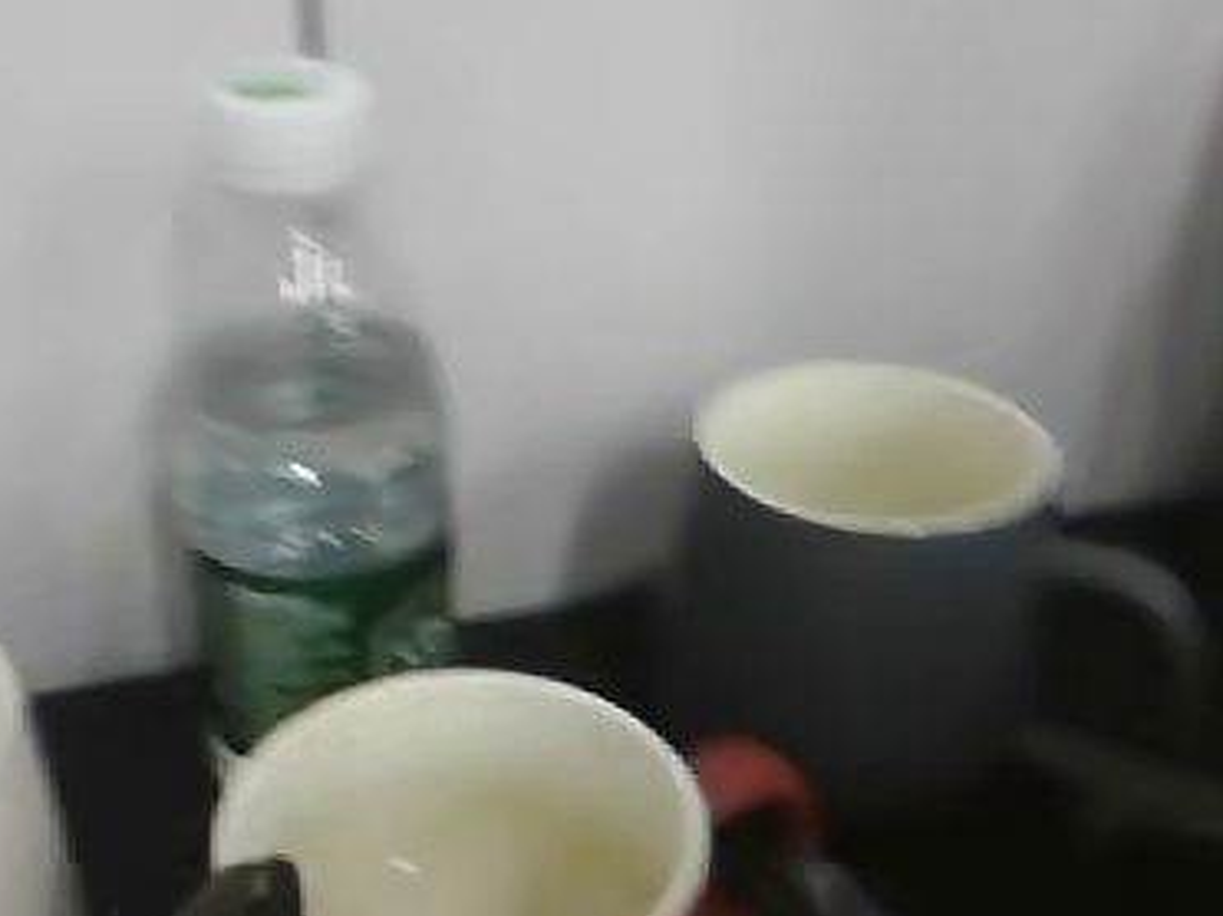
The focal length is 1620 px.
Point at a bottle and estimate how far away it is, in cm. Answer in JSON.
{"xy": [308, 453], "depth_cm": 30.7}
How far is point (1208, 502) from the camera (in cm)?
46.5
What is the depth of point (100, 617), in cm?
39.4
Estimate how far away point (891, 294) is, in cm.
41.4
